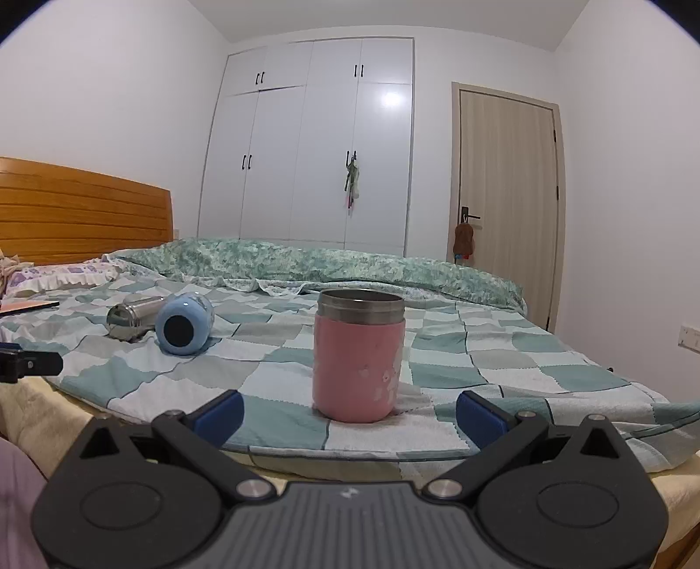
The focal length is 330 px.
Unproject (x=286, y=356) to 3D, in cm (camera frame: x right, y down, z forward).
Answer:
(-9.4, 5.8, 45.5)

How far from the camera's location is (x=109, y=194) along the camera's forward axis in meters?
1.413

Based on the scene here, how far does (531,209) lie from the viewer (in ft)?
6.810

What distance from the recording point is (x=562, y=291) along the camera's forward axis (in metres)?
2.107

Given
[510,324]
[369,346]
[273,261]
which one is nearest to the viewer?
[369,346]

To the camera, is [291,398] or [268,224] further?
[268,224]

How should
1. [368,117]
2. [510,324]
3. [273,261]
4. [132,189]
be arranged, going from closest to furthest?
[510,324] < [273,261] < [132,189] < [368,117]

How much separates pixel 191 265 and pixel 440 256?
165.0 cm

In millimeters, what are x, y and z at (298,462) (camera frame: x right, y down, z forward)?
(-35, 94, 192)

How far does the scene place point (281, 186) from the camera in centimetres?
233.8

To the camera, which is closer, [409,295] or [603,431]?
[603,431]

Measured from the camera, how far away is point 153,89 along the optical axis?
1548 mm

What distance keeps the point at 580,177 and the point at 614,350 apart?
1267 mm

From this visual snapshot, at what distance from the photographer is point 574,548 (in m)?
0.034

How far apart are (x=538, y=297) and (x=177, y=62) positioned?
10.905 feet

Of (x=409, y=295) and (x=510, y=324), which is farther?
(x=409, y=295)

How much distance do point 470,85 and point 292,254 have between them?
2.080 metres

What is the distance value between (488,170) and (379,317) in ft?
7.647

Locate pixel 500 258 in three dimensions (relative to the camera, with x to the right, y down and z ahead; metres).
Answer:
(1.071, -0.415, 2.174)

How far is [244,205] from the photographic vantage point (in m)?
2.407

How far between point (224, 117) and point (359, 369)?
2.949 metres

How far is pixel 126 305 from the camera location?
42.6 centimetres

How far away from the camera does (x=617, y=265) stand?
1.419 meters
